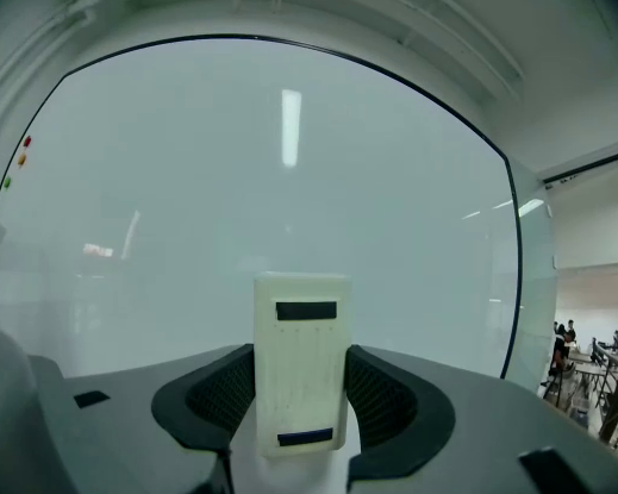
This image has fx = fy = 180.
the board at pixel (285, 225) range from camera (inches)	6.0
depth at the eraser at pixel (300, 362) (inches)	3.3
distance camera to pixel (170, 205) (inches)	5.4
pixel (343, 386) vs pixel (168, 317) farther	pixel (168, 317)
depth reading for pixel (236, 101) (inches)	6.5
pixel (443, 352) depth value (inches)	6.4
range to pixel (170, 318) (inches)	4.8
